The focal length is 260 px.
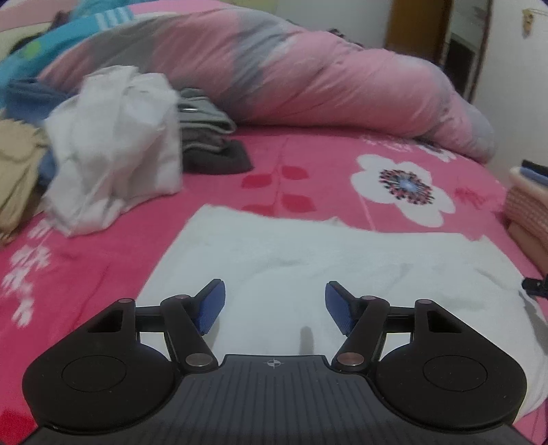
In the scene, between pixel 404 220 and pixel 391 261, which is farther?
pixel 404 220

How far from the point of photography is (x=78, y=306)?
166 mm

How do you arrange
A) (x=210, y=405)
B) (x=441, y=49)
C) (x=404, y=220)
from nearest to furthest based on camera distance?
1. (x=210, y=405)
2. (x=404, y=220)
3. (x=441, y=49)

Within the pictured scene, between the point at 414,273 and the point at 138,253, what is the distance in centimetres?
28.4

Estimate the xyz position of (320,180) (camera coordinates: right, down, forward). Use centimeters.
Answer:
(7.4, -7.2, 40.4)

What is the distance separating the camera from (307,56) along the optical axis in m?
0.43

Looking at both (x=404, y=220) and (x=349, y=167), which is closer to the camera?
(x=404, y=220)

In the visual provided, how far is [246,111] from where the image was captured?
18.90 inches

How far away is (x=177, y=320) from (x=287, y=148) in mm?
439

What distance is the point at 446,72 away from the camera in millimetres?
1782

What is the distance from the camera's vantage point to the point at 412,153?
0.58 m

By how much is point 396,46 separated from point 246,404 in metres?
2.50

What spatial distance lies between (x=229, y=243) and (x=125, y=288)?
0.11m

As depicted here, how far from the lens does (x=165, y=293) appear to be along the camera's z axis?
0.19m

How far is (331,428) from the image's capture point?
39 millimetres

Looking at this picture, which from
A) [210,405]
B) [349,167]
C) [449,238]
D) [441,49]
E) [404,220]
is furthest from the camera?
[441,49]

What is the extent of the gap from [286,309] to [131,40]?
1.520 feet

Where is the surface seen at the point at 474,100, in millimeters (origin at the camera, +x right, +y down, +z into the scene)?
(1551, -976, 1354)

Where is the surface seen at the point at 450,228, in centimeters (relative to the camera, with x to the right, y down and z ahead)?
(29.6, 0.5, 35.7)

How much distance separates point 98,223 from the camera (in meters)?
0.24

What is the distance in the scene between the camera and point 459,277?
23.9cm

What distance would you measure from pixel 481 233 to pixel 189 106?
1.828 ft

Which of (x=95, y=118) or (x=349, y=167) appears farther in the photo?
(x=349, y=167)
